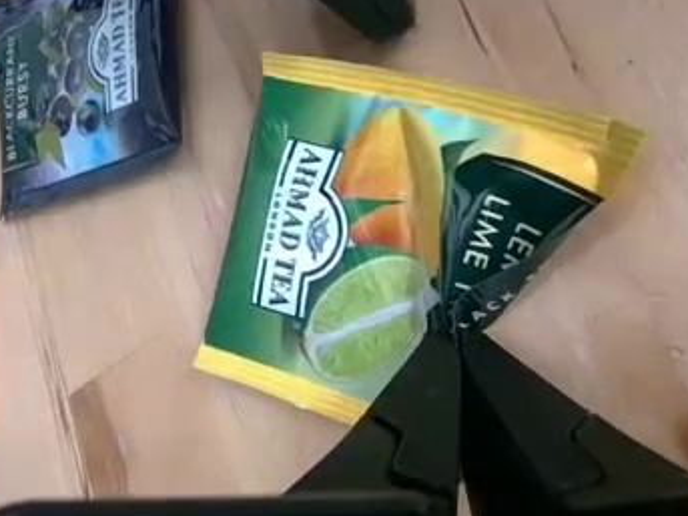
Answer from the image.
Comparing how far the point at (402, 410) and the flat green-and-yellow tea sachet @ (392, 245) are from the camera, the farther is the flat green-and-yellow tea sachet @ (392, 245).
From the viewpoint of this photo, the point at (478, 346) is 9.8 cm away.
The depth of the point at (315, 268) is 13.4 cm.
From where the picture was taken, the point at (372, 5) is about 12.3 cm away.
